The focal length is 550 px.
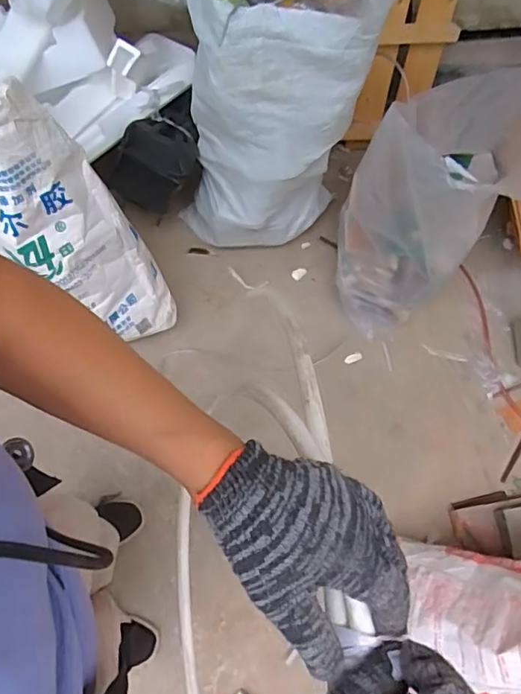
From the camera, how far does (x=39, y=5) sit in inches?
37.57

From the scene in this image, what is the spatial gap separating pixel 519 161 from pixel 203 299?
78.1 cm

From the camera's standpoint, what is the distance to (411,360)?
1386 mm

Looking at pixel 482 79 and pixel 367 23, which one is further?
pixel 482 79

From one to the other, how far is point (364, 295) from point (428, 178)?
1.200 feet

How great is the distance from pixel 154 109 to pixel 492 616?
1.16 m

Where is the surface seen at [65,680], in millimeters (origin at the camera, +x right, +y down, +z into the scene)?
(-119, 203, 328)

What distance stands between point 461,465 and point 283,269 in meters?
0.62

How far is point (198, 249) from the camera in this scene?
4.497 ft

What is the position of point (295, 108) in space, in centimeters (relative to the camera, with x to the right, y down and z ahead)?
(6.2, -43.7, 100.2)

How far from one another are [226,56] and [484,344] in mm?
950

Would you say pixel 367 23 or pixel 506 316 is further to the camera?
pixel 506 316

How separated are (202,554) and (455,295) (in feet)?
2.93

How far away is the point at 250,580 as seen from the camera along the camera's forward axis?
0.30m

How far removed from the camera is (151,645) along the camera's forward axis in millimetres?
1101

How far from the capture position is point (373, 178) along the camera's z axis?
1.16m

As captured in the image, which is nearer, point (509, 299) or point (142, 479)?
point (142, 479)

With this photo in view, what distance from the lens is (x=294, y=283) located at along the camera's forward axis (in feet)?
4.69

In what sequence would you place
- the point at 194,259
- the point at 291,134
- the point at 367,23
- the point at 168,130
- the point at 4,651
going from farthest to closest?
the point at 194,259 → the point at 168,130 → the point at 291,134 → the point at 367,23 → the point at 4,651

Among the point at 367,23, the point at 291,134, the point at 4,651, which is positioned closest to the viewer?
the point at 4,651

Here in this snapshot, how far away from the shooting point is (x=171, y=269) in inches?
54.12

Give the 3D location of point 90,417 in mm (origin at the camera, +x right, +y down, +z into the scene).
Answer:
(-103, 43, 324)

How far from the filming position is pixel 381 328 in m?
1.38
